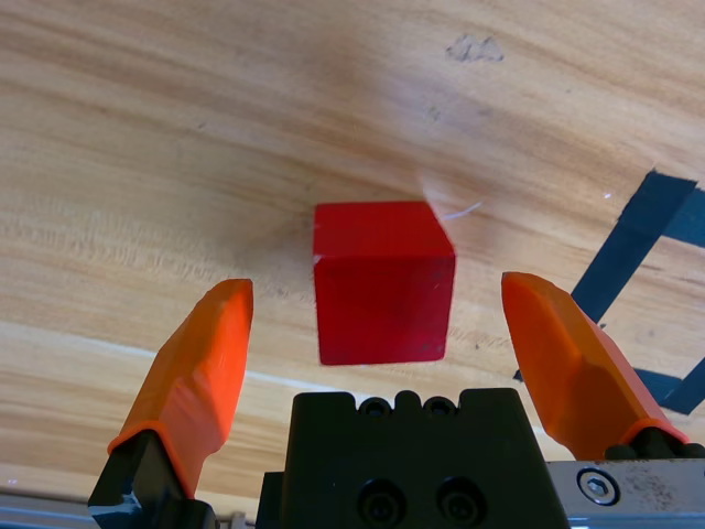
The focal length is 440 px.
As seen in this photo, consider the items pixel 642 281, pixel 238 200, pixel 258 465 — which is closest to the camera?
pixel 238 200

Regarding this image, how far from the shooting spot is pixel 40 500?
0.737 ft

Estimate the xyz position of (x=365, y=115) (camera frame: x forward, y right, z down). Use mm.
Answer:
(138, 4, -49)

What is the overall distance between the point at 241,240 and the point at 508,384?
0.137 m

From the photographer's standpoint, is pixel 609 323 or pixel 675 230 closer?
pixel 675 230

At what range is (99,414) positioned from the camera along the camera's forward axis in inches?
7.82

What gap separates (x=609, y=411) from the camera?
3.42 inches

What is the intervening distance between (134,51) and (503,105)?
114 millimetres

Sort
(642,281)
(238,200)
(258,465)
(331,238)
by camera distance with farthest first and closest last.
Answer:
(258,465) > (642,281) > (238,200) > (331,238)

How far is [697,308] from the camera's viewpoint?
7.23 inches

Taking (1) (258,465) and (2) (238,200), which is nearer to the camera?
(2) (238,200)

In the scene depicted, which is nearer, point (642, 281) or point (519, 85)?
point (519, 85)

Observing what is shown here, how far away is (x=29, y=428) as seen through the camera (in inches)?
7.91

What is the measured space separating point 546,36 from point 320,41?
68 millimetres

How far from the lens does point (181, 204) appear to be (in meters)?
0.150

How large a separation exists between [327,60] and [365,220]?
0.163 feet

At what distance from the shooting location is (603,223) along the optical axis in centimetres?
16.1

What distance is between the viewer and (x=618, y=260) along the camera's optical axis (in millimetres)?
170

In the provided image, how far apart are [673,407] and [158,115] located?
0.867 ft

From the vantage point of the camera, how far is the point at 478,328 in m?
0.184

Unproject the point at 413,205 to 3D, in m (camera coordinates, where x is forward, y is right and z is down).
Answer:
(0.150, 0.021, -0.022)

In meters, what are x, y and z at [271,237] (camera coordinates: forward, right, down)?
(0.158, -0.029, -0.011)

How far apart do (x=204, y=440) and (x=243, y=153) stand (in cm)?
8.8
